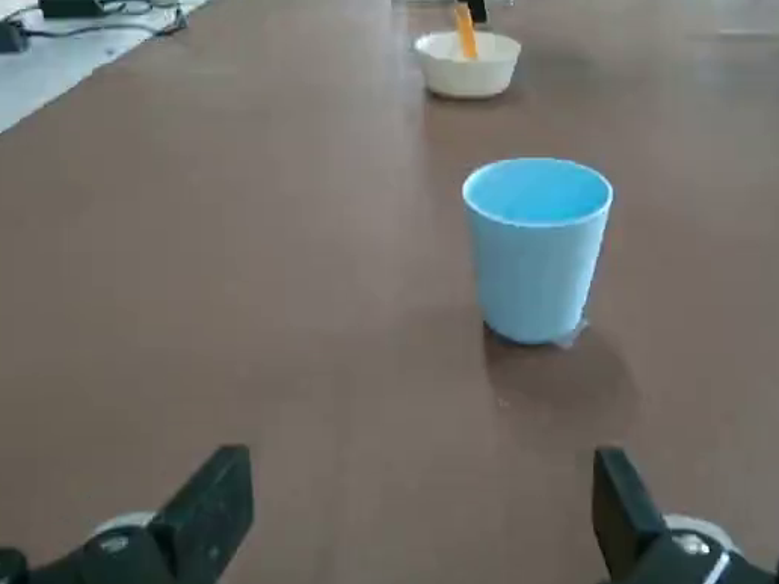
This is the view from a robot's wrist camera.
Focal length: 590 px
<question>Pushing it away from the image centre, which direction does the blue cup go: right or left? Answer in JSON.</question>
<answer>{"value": "right"}</answer>
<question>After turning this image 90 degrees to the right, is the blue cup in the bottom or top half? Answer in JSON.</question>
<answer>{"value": "bottom"}</answer>
